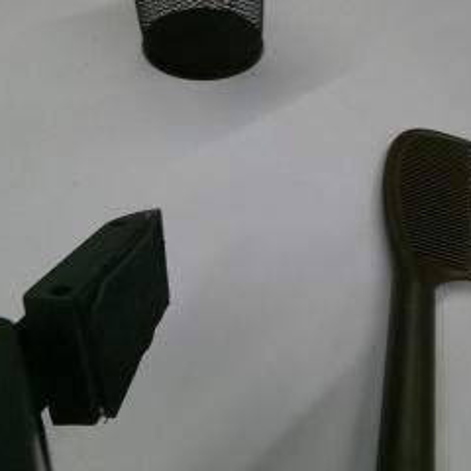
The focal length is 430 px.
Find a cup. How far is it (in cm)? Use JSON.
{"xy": [201, 34], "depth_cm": 25.3}
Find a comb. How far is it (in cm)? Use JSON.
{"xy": [428, 197], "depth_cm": 22.1}
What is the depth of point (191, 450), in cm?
14.8
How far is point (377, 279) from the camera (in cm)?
19.7
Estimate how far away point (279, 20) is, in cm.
32.7
